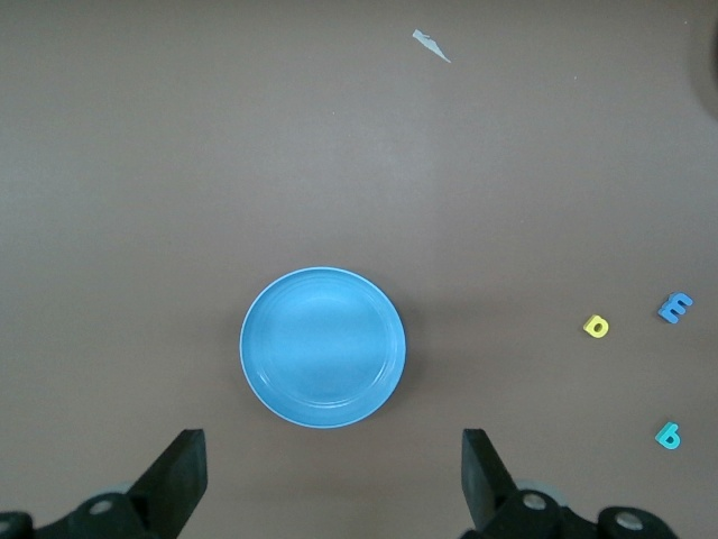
* **distance camera to the blue plate @ [322, 343]:** 54 cm
* **the blue plate @ [322, 343]_width:** 20 cm
